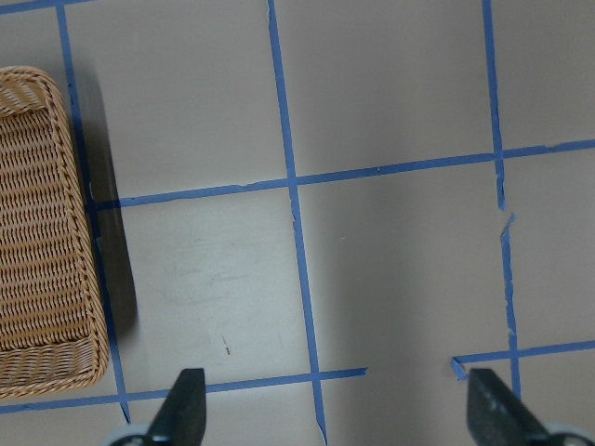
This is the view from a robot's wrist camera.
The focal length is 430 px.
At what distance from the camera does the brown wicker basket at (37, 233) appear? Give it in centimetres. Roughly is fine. Looks like 50 cm.
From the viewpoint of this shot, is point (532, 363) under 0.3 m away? nope
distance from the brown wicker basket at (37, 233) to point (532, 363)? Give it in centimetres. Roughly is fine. Around 61 cm.
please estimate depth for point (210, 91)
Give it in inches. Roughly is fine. I'd say 20 in.
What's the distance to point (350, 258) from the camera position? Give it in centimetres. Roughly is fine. Point (350, 258) sits about 51 cm away.
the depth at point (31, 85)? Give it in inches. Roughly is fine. Looks like 17 in.
